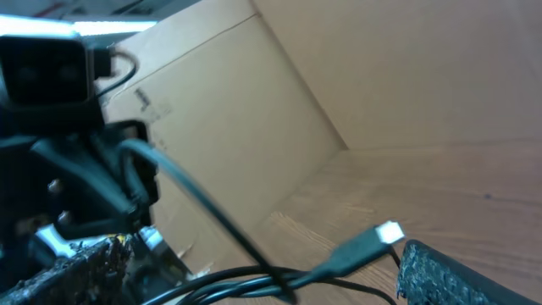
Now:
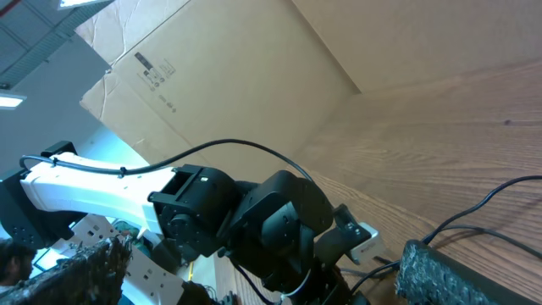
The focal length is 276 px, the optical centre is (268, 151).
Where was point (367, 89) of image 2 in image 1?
[355, 147]
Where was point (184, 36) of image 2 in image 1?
[185, 80]
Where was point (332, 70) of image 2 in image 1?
[322, 125]
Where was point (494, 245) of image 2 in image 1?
out of view
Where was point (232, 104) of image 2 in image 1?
[224, 148]
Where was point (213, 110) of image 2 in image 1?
[204, 152]
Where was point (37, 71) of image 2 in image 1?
hidden
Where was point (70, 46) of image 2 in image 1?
hidden
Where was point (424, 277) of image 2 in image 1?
on the gripper
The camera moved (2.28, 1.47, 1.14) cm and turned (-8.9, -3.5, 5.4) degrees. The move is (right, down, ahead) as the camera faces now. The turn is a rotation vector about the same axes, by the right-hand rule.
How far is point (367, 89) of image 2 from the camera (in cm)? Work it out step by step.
Same point in image 1: (355, 147)
Lens distortion: small
Corrected for the turn = (355, 147) rotated by (8.9, 3.5, -5.4) degrees = (373, 94)
Shift in x = 373 - 367 = 6 px, too small to triangulate
Depth ≈ 95.6 cm
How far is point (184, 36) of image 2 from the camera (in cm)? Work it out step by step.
Same point in image 1: (185, 80)
Lens distortion: small
Corrected for the turn = (185, 80) rotated by (8.9, 3.5, -5.4) degrees = (191, 42)
Shift in x = 191 - 184 = 7 px, too small to triangulate
Depth ≈ 100.8 cm
